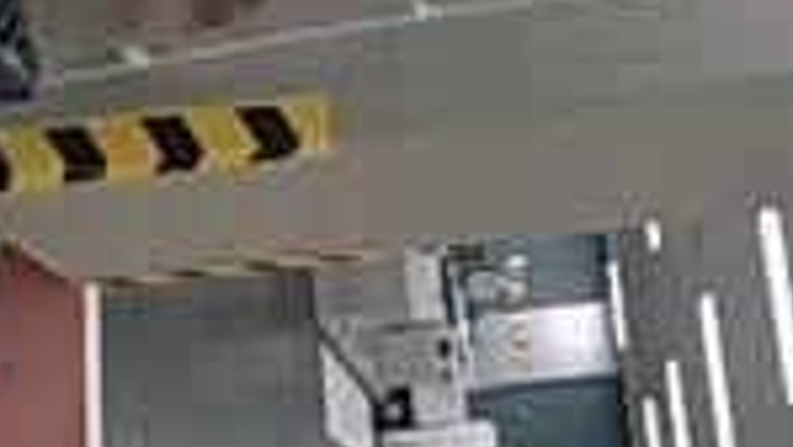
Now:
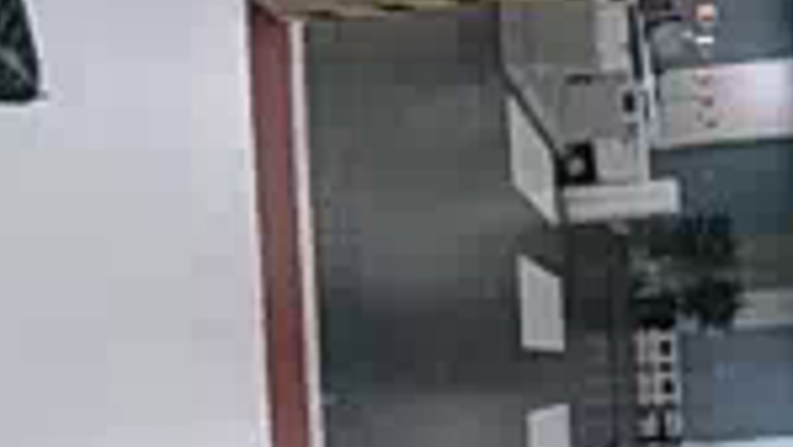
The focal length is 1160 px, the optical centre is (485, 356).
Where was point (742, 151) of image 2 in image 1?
[559, 390]
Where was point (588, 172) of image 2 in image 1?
[406, 417]
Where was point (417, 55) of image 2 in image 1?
[226, 311]
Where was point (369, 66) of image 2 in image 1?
[171, 324]
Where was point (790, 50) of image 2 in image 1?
[598, 294]
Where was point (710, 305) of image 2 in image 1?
out of view
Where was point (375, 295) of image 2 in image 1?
out of view
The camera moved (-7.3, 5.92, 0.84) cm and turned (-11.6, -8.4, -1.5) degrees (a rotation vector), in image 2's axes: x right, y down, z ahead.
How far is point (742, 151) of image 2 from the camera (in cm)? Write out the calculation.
Same point in image 1: (559, 390)
Lens distortion: small
Without the rotation = (559, 390) rotated by (11.6, 8.4, 1.5) degrees = (738, 155)
Parallax in x = 738 − 742 = -4 px, too small to triangulate
Estimated depth ≈ 1078.0 cm
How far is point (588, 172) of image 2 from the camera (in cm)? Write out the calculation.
Same point in image 1: (406, 417)
Lens distortion: small
Without the rotation = (406, 417) rotated by (11.6, 8.4, 1.5) degrees = (579, 180)
Parallax in x = 579 − 588 = -9 px, too small to triangulate
Estimated depth ≈ 927.6 cm
